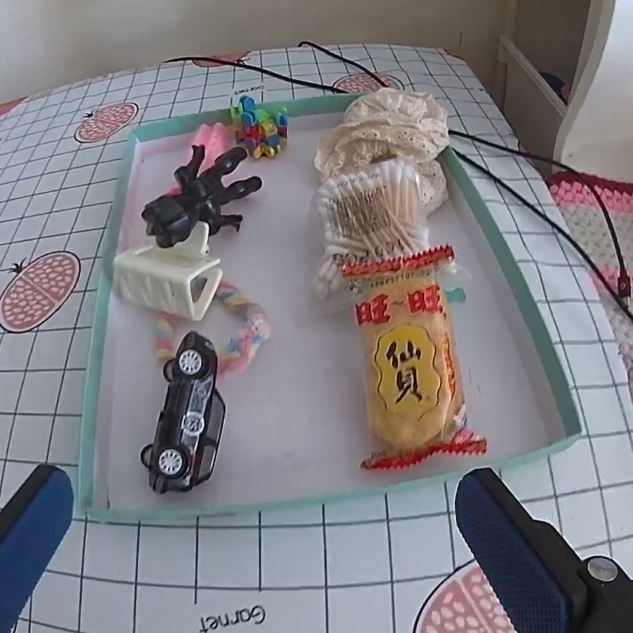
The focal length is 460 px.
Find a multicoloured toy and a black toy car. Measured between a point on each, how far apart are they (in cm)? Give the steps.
Multicoloured toy: at (261, 133), depth ≈ 31.8 cm
Black toy car: at (182, 453), depth ≈ 19.1 cm
Gap across the image ≈ 20.0 cm
Depth gap = 31.8 − 19.1 = 12.7 cm
Straight-line distance = √(gap across the image² + depth gap²) = √(20.0² + 12.7²) = 23.7 cm
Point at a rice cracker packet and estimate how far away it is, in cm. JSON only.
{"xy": [412, 374], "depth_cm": 19.3}
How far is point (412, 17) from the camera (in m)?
0.465
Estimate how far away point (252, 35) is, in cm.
50.7
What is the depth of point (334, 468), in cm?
21.2
